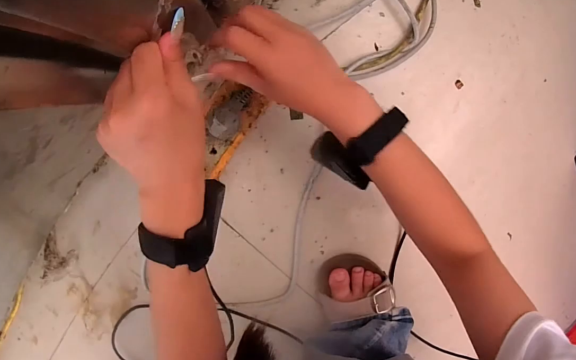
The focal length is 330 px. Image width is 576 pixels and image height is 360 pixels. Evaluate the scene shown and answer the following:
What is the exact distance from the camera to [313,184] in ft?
1.38

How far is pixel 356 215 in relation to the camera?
43.6cm

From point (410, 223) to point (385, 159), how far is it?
0.216ft

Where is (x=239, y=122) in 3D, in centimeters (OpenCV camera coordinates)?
(-5.4, -6.5, 36.4)

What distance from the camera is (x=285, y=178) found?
1.370 feet

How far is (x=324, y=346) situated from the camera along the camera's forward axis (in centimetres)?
34.4

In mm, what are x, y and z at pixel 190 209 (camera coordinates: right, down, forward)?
(-71, 20, 230)

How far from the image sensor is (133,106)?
0.17 metres

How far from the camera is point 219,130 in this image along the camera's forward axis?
341 millimetres

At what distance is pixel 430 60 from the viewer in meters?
0.40

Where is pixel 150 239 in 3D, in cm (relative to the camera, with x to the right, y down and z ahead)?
(-10.4, 4.2, 22.9)

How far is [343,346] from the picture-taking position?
34.5 centimetres

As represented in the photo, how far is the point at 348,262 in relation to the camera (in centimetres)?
42.8
